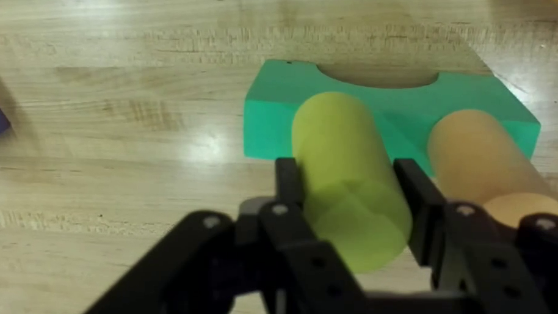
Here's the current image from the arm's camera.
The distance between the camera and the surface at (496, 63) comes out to 11.2 inches.
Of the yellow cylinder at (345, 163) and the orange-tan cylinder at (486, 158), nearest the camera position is the yellow cylinder.
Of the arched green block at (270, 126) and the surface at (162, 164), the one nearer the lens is the arched green block at (270, 126).
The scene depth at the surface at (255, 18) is 11.5 inches.
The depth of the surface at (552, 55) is 11.0 inches.
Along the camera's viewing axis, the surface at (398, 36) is 11.3 inches out.
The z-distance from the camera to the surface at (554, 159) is 12.3 inches.
